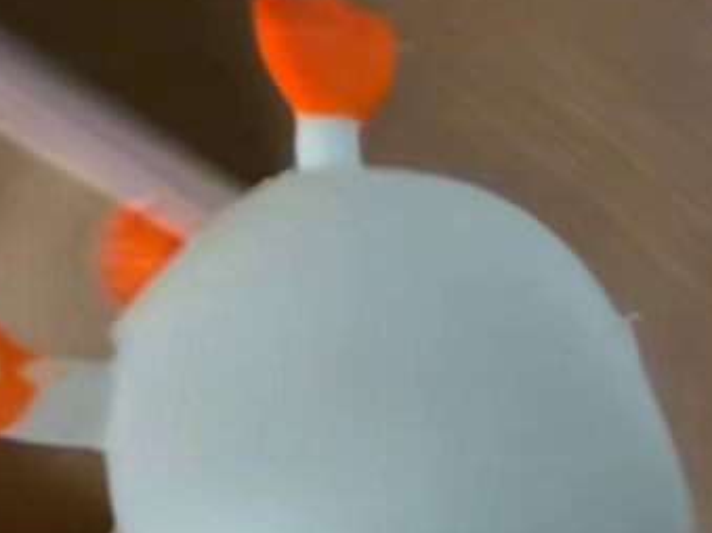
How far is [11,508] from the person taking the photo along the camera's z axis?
0.909ft

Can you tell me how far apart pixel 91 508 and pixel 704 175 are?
11.17 inches

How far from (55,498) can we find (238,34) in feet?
0.642

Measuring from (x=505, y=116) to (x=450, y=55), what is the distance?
3.1 centimetres

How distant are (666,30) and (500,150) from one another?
79 mm

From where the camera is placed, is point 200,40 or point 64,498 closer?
point 200,40

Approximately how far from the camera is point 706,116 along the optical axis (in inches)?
10.46

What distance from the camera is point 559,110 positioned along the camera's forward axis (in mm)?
262

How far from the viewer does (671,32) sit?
25.9 centimetres

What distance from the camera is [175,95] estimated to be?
25.5cm

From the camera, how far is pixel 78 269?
0.863 ft

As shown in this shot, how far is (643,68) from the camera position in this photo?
0.261 metres

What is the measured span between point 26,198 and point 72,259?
0.027 meters

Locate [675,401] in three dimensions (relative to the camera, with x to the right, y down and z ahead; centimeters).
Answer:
(13.9, 5.9, 28.6)

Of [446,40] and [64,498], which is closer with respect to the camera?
[446,40]

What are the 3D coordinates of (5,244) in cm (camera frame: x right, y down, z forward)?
(-12.9, -0.8, 26.0)

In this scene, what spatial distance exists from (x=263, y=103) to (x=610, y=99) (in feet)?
0.438

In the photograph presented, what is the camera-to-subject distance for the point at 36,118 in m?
0.253

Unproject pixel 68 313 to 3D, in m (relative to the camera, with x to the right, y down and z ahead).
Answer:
(-0.109, 0.018, 0.266)

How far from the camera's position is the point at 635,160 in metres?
0.267
